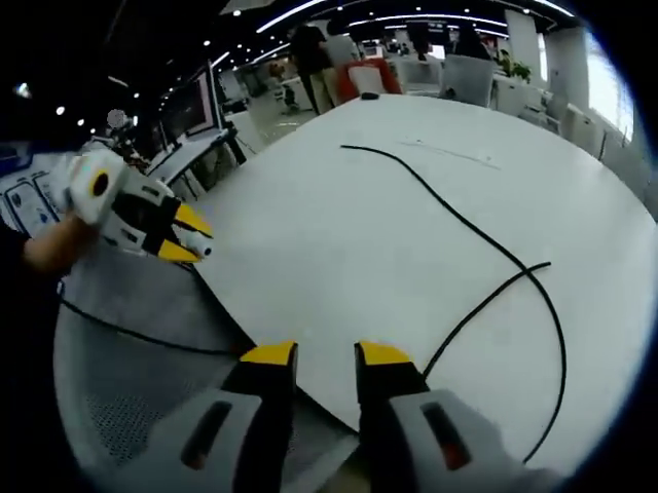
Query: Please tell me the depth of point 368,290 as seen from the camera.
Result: 27.5 cm
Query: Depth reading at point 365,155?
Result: 49.6 cm
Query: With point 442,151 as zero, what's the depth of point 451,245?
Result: -16.0 cm
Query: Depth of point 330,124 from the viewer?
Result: 71.3 cm
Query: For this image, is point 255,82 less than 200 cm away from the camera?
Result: no
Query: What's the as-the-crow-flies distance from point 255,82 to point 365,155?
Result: 580.7 cm
